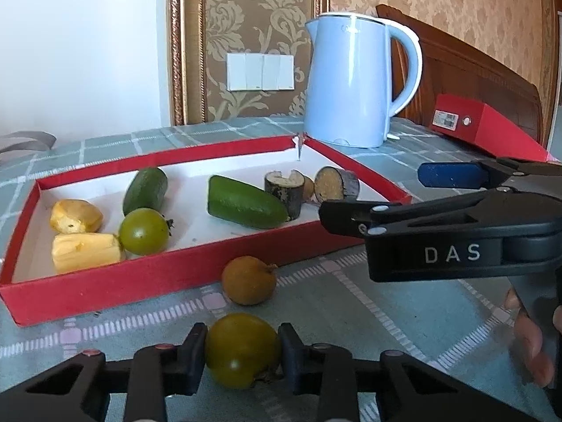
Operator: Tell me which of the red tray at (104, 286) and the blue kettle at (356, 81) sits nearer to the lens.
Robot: The red tray
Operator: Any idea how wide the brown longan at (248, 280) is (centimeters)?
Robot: Approx. 3.3 centimeters
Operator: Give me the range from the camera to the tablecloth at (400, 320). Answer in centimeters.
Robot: Approx. 18.7 centimeters
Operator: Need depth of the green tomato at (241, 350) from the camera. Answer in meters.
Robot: Approx. 0.127 meters
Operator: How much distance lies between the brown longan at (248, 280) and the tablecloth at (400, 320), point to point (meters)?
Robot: Approx. 0.099 meters
